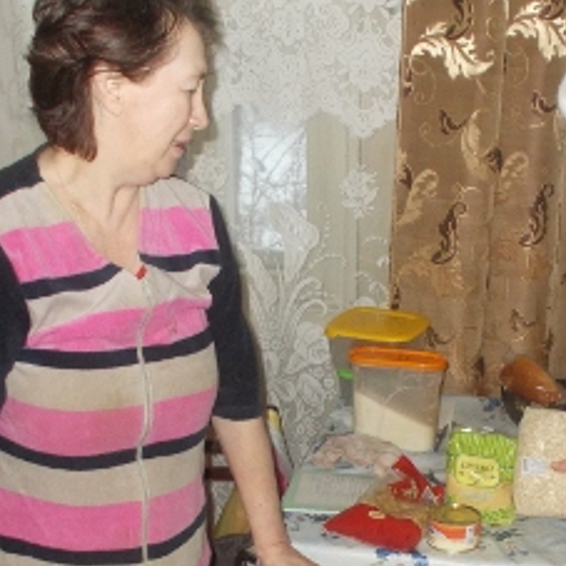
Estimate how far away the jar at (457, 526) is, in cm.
199.3
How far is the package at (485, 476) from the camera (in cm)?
208.2
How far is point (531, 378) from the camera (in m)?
2.43
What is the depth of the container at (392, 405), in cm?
245.0
